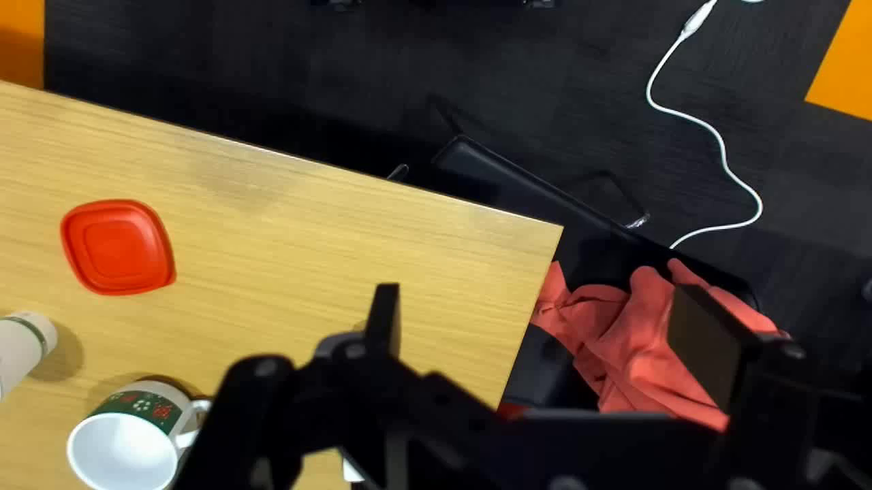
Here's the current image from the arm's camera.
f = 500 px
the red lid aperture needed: 117 mm.
